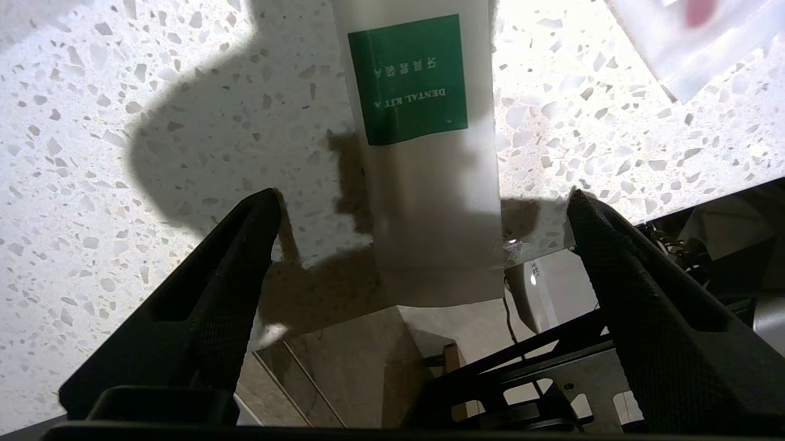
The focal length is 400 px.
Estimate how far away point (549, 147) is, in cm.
11.8
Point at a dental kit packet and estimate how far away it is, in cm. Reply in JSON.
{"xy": [424, 152], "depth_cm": 11.1}
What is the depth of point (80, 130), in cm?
11.9
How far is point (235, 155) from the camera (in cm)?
12.1
